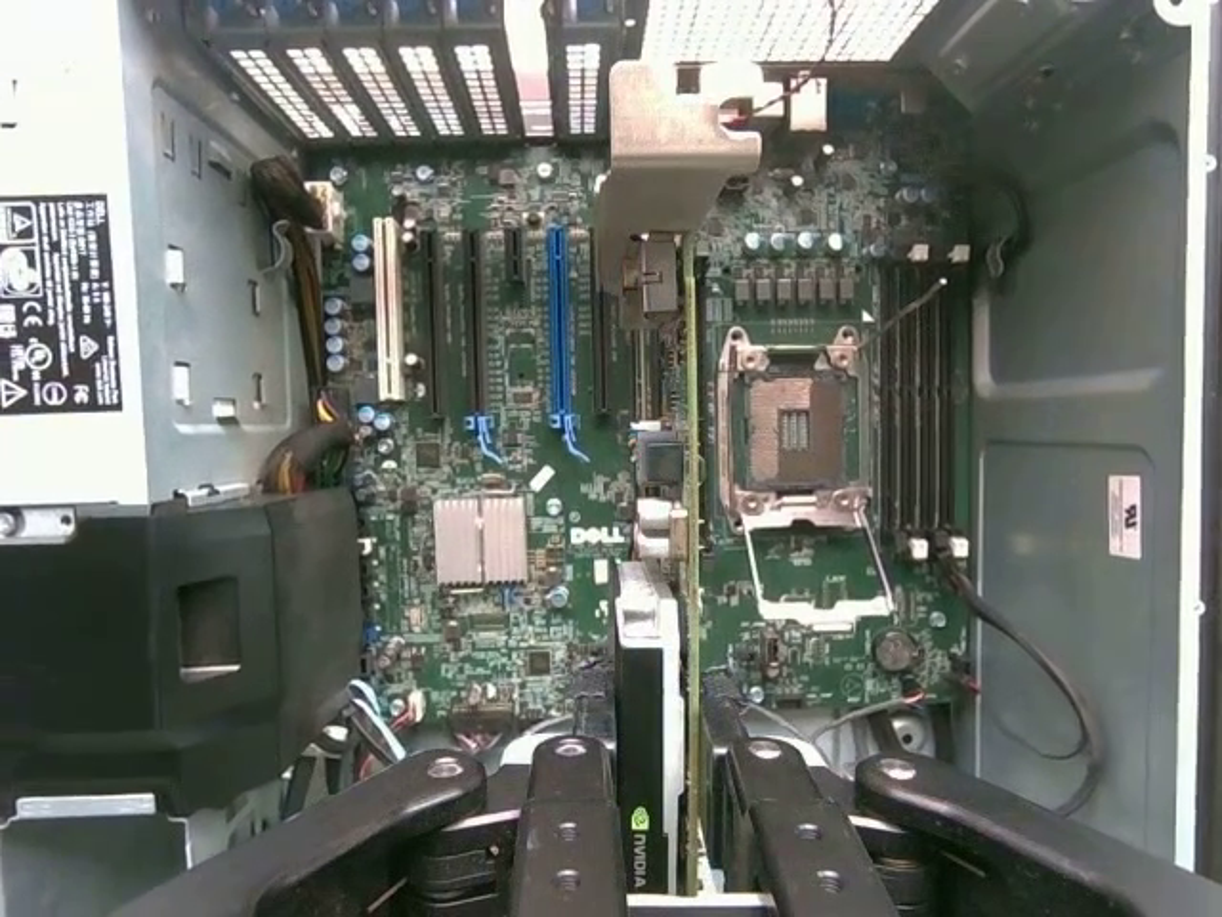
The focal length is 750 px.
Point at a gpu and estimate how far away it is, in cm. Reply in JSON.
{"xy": [650, 671], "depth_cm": 12.6}
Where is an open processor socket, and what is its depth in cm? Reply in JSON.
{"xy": [791, 430], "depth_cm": 37.6}
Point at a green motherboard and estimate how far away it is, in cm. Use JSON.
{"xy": [518, 442], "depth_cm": 37.2}
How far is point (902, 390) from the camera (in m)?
0.377
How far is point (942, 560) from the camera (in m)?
0.368
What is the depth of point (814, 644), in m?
0.384
